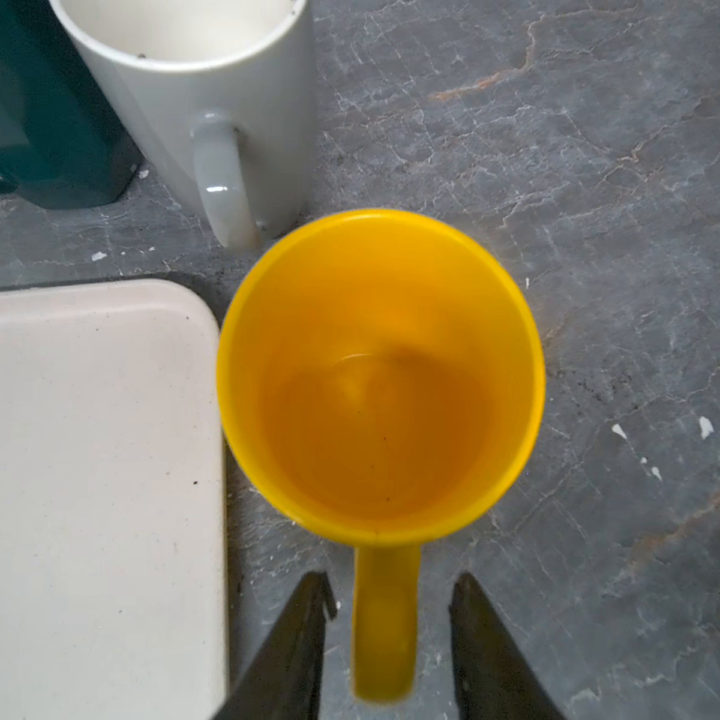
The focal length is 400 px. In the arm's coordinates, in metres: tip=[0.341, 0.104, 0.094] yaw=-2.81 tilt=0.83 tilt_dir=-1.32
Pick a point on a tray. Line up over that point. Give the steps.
Tray: pixel (25, 467)
Where the gripper would land: (395, 591)
Error right in the image ≈ -0.152 m
Error up in the image ≈ 0.034 m
Image right, in the arm's axes = (cos(yaw), sin(yaw)) = (cos(-2.81), sin(-2.81)) = (-0.946, -0.326)
Image up, in the arm's axes = (-sin(yaw), cos(yaw)) = (0.326, -0.946)
Move = error right × image right + error up × image up = -0.152 × (-0.946, -0.326) + 0.034 × (0.326, -0.946) = (0.155, 0.017) m
New position = tip + move = (0.341, 0.104) + (0.155, 0.017) = (0.496, 0.121) m
Length of the move = √(0.155² + 0.017²) = 0.156 m
Lined up before moving (within 0.02 m)? 0.156 ≥ 0.02, so no
